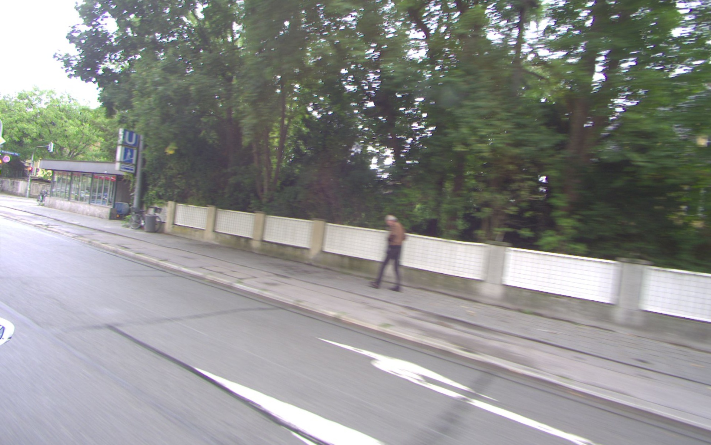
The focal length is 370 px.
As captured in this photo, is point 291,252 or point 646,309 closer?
point 646,309

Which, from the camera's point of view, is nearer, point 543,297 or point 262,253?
point 543,297

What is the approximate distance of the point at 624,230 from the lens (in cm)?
811

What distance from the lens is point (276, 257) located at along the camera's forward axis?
12937mm

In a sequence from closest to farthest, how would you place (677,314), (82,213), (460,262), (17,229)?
(677,314) → (460,262) → (17,229) → (82,213)

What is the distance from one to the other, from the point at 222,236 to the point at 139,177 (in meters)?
6.13

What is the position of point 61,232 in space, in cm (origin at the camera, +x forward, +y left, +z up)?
(1331, 1077, 1)

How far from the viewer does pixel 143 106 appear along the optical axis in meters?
9.35

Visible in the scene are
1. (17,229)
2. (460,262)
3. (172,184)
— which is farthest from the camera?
(172,184)

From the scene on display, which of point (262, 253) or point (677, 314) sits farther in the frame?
point (262, 253)

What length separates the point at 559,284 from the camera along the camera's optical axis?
8563mm

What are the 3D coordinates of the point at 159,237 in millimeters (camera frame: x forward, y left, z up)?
(14796, 8014, -215)

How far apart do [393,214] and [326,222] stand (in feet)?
7.73

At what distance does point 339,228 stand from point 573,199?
6.68 meters

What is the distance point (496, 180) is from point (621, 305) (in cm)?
386

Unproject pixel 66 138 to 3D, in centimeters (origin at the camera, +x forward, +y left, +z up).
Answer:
(4249, 3374, 1046)

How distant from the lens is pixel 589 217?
325 inches

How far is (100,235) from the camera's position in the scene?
1391 centimetres

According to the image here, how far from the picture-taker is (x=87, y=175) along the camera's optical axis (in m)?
22.1

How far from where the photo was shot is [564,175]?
8.77 m

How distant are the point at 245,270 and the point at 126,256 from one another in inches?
146

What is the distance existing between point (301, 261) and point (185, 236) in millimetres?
6621

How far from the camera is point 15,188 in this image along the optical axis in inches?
1618
